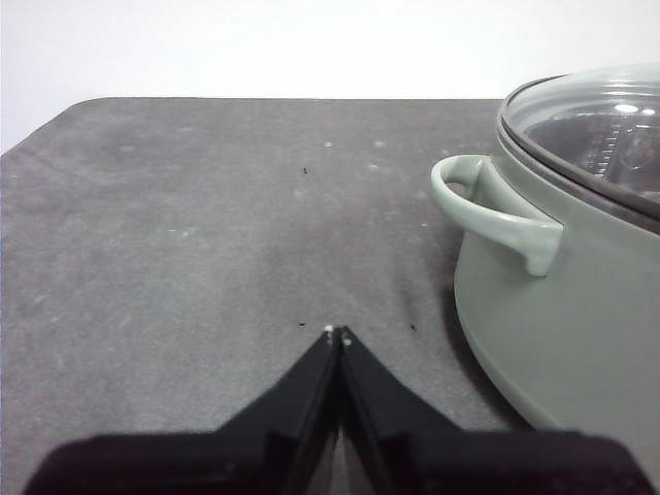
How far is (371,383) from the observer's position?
9.6cm

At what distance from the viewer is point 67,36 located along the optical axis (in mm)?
675

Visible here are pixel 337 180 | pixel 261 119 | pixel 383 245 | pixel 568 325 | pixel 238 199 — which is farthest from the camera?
pixel 261 119

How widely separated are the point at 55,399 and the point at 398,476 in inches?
10.19

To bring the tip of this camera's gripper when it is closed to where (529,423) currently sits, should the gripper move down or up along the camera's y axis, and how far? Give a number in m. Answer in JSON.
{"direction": "down", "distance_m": 0.057}

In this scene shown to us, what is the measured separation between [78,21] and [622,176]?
713 mm

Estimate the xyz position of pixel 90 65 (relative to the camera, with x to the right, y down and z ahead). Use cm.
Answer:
(-36.7, -27.2, 69.9)

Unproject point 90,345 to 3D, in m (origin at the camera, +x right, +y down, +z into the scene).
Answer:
(-0.152, 0.060, 0.290)

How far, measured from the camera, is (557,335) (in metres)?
0.199

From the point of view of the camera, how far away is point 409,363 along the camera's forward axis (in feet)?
0.927

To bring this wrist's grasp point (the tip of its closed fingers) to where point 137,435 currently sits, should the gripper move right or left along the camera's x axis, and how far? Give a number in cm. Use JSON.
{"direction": "left", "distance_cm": 2.4}

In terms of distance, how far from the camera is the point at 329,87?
2.425 ft

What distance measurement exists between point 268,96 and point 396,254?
46.3 centimetres

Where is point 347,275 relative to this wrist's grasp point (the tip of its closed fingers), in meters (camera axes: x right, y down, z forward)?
(0.007, -0.006, 0.221)

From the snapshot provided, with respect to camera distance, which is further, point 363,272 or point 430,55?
point 430,55

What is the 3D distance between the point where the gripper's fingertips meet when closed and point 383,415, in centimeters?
5.0

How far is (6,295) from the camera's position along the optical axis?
32.6 cm

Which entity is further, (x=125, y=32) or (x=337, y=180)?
(x=125, y=32)

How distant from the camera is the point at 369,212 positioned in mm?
434

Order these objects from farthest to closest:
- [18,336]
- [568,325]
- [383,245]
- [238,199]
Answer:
[238,199]
[383,245]
[18,336]
[568,325]

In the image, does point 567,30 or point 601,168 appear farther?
point 567,30

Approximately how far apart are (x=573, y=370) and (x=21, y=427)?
269 mm

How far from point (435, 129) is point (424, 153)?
8.8 centimetres

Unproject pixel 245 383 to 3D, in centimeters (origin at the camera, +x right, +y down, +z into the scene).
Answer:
(-5.2, 7.7, 26.8)

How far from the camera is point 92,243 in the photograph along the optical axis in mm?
382

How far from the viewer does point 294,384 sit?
96 mm

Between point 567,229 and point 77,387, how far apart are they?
0.262m
